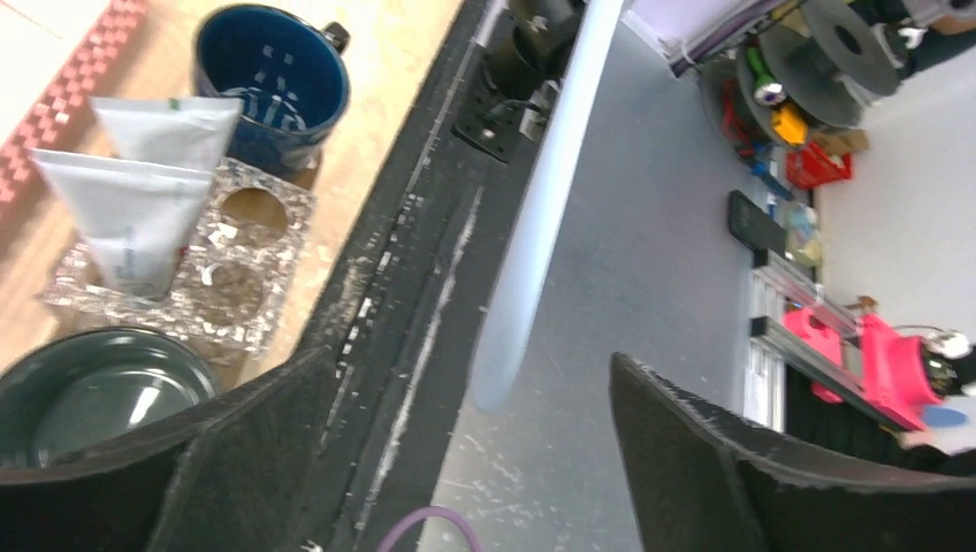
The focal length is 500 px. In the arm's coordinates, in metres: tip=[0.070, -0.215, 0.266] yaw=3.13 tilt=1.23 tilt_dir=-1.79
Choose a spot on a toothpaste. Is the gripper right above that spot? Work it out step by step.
Toothpaste: pixel (170, 132)
Going straight down, the gripper lands at: (295, 411)
Error right in the picture ≈ -0.094 m
Error up in the picture ≈ 0.094 m
Picture right, in the arm's axes = (cos(yaw), sin(yaw)) = (cos(3.13), sin(3.13)) = (-1.000, 0.012)
Picture up, in the arm's axes = (-sin(yaw), cos(yaw)) = (-0.012, -1.000)
Move = error right × picture right + error up × picture up = -0.094 × (-1.000, 0.012) + 0.094 × (-0.012, -1.000) = (0.093, -0.095) m
Goal = tip + move = (0.070, -0.215) + (0.093, -0.095) = (0.163, -0.310) m
Length of the move = √(0.093² + (-0.095)²) = 0.133 m
Lined up (within 0.02 m)? 0.133 ≥ 0.02, so no
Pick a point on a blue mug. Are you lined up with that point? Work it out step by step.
Blue mug: pixel (266, 58)
Going straight down, the gripper lands at: (295, 411)
Error right in the picture ≈ -0.065 m
Error up in the picture ≈ 0.225 m
Picture right, in the arm's axes = (cos(yaw), sin(yaw)) = (cos(3.13), sin(3.13)) = (-1.000, 0.012)
Picture up, in the arm's axes = (-sin(yaw), cos(yaw)) = (-0.012, -1.000)
Move = error right × picture right + error up × picture up = -0.065 × (-1.000, 0.012) + 0.225 × (-0.012, -1.000) = (0.062, -0.226) m
Goal = tip + move = (0.070, -0.215) + (0.062, -0.226) = (0.132, -0.441) m
Length of the move = √(0.062² + (-0.226)²) = 0.234 m
Lined up (within 0.02 m)? 0.234 ≥ 0.02, so no
